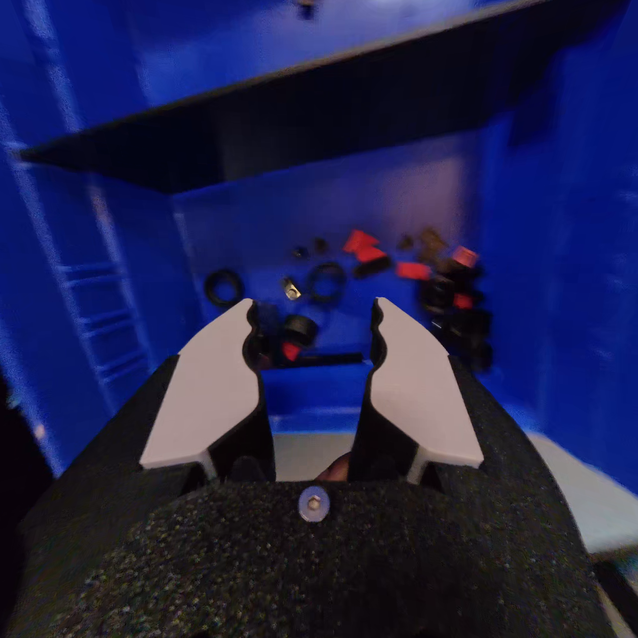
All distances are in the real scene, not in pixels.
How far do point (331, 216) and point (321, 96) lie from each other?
0.223ft

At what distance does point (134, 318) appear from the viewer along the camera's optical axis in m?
0.14

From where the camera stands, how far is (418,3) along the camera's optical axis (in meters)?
0.13

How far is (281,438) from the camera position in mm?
215

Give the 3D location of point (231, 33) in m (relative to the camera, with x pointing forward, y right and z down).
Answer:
(0.143, -0.047, -0.152)

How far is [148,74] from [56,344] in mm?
159

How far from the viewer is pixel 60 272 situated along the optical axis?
0.12 metres

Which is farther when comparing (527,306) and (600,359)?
(527,306)

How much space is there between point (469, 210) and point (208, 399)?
0.511 feet

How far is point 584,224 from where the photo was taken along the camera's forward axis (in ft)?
0.29

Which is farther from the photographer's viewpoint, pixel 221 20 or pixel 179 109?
pixel 221 20

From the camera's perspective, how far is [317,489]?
2.02 inches

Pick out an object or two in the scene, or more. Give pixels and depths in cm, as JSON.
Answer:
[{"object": "blue bin", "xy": [552, 241], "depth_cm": 10.2}]

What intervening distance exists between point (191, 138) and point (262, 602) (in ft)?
0.46

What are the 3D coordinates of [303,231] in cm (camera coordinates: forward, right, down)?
(16.4, -0.9, -5.4)

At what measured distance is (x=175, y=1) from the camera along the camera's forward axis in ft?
0.47

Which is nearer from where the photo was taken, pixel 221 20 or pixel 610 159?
pixel 610 159

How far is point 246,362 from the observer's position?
0.285ft
